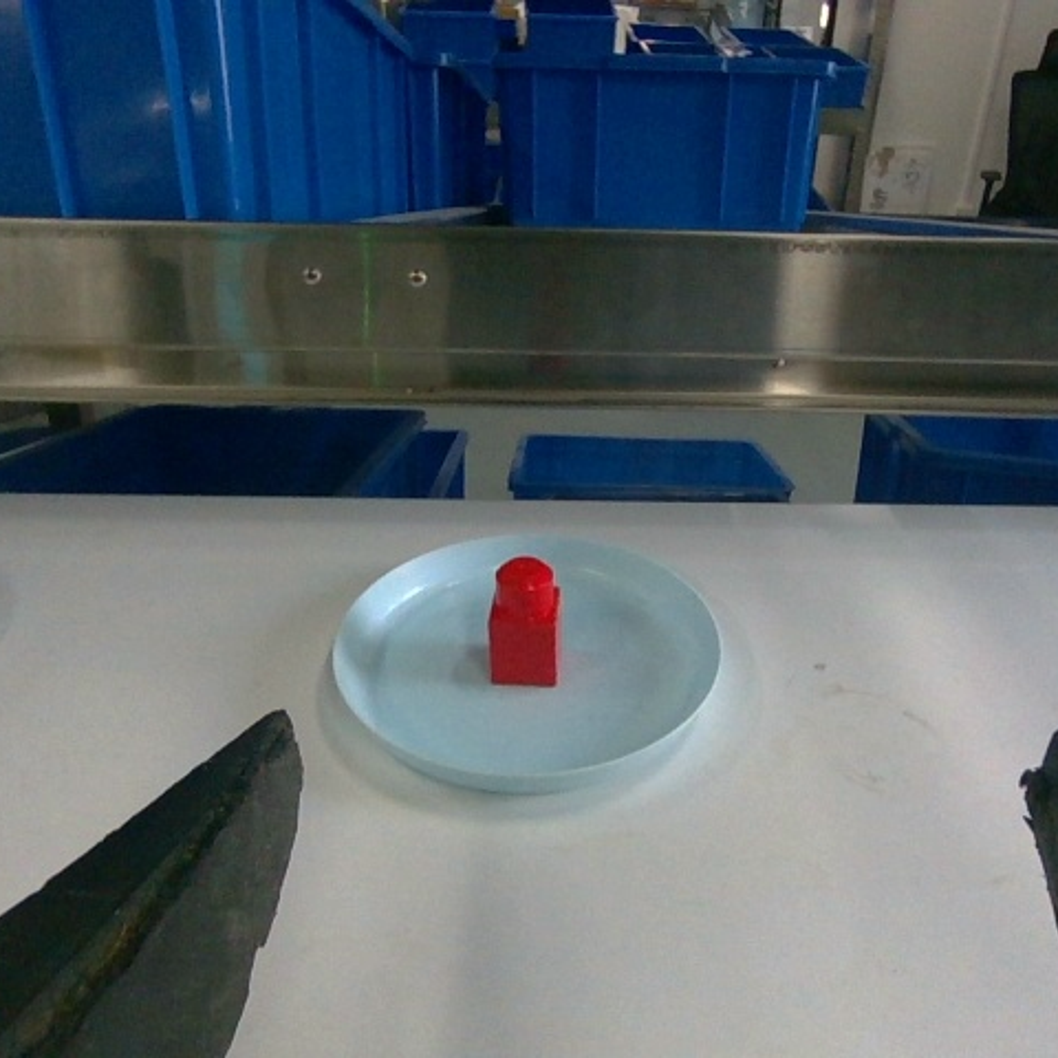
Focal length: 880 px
**Let's figure out how wide the red block is.**
Looks like 31 millimeters.

**Actual length of the red block, please.**
61 millimeters end to end.

**The deep blue bin seen at 920,457 or the light blue plate seen at 642,651: which one is nearer the camera?**
The light blue plate is closest.

**distance from camera to the red block?**
Roughly 395 millimeters.

